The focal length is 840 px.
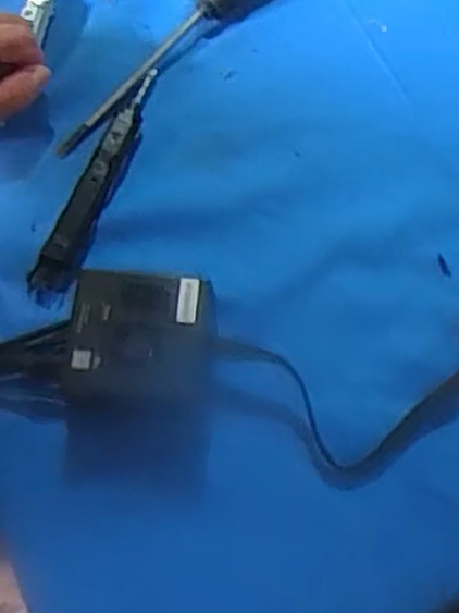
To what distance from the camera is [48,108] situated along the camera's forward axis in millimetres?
554

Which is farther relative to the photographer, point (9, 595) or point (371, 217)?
point (9, 595)

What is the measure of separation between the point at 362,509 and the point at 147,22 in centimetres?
35.4

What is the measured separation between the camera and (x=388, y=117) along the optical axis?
55.8 cm

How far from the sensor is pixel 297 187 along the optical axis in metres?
0.543

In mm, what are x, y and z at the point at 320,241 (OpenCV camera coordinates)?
(57, -41, 526)

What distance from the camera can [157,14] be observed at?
1.904ft

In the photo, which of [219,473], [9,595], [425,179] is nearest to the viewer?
[219,473]

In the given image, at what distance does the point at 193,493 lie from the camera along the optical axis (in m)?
0.485

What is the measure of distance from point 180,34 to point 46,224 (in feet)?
0.545

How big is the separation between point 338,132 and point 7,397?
27.1 cm

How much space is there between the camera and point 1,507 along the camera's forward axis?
0.494m

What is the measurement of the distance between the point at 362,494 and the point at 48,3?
38.9 cm

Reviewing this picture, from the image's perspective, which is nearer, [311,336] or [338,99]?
[311,336]

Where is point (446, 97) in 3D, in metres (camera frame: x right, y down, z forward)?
(0.151, -0.144, 0.567)

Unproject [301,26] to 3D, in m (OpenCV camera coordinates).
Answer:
(0.052, -0.201, 0.586)

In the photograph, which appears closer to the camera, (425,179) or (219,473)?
(219,473)

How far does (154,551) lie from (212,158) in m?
0.243

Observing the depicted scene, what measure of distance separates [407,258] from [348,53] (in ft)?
0.531

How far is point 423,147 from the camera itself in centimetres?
55.0

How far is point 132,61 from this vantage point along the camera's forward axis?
0.566 metres

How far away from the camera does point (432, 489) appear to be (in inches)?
19.14

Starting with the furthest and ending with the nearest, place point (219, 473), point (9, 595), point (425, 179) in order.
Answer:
point (9, 595) > point (425, 179) > point (219, 473)
